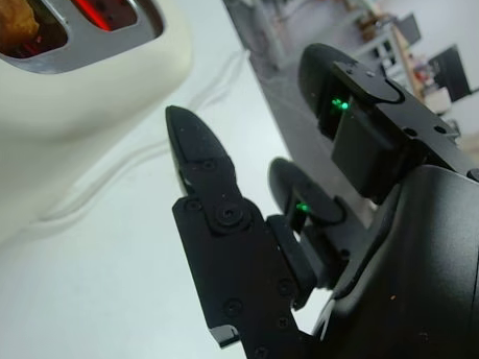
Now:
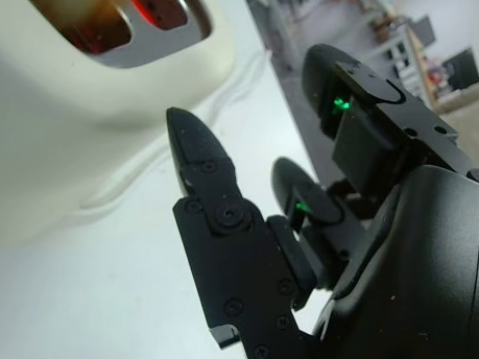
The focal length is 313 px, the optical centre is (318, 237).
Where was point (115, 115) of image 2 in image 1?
[44, 125]
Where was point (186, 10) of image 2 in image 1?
[135, 9]
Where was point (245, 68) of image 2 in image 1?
[223, 68]
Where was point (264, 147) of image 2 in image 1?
[247, 149]
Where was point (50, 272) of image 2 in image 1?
[9, 290]
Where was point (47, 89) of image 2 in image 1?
out of view
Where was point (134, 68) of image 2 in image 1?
[66, 72]
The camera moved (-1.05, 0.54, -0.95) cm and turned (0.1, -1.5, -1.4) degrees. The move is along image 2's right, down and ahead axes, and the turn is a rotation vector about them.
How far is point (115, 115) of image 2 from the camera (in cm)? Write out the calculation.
In image 1: (44, 125)
Lens distortion: too large to triangulate
Depth ≈ 10.1 cm
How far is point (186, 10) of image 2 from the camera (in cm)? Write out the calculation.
In image 1: (135, 9)
Lens distortion: small
Without the rotation = (135, 9) rotated by (-0.1, 1.5, 1.4) degrees = (152, 9)
Shift in x = 152 − 186 = -34 px
Pixels from centre = 152 − 318 = -166 px
Depth = (focal length × move right − pixels from centre × move ahead) / shift = (313 × (-1.05) − (-166) × (-0.95)) / (-34) = (-328.65 − 157.7) / (-34) = -486.35 / (-34) = 14.3 cm
